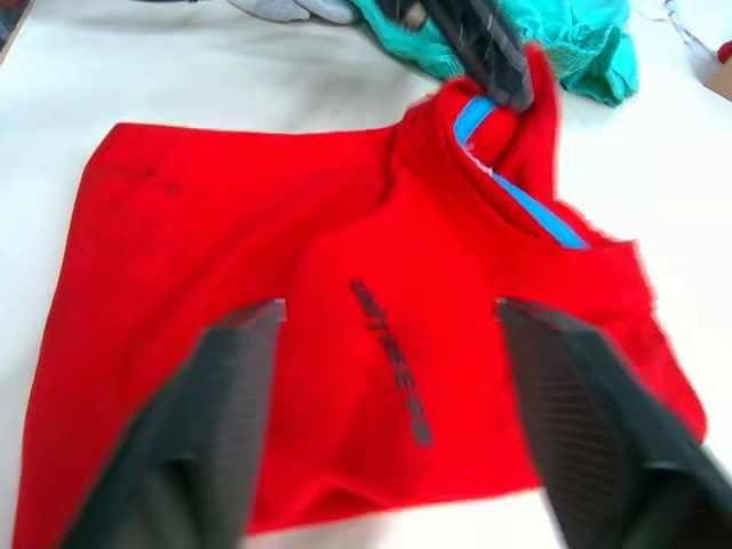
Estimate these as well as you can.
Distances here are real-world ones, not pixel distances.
The direct distance between the point at (197, 165) and the point at (302, 121) works out to 8.2 centimeters.
Going straight from the point at (491, 237) to the point at (159, 283) covers 13.6 centimeters.
Ranking the point at (525, 118) and the point at (159, 283) by depth, the farther comes out as the point at (525, 118).
The point at (197, 165) is at a depth of 19.6 centimeters.
From the viewpoint of this photo, the point at (302, 121) is 25.8 centimeters away.
The real-world distance between the point at (502, 187) and the point at (525, 118) is approximately 3.9 centimeters.
The distance from the camera to the point at (502, 187) is 19.0 centimeters.
In camera coordinates, the point at (248, 249) has a depth of 18.2 centimeters.
